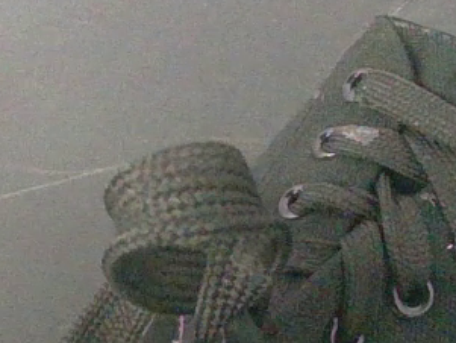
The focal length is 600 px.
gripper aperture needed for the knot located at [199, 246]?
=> My estimate is 2.8 centimeters.
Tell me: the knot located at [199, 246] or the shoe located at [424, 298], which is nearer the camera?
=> Looks like the knot.
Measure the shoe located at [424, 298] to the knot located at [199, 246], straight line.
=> The distance is about 5.4 centimeters.
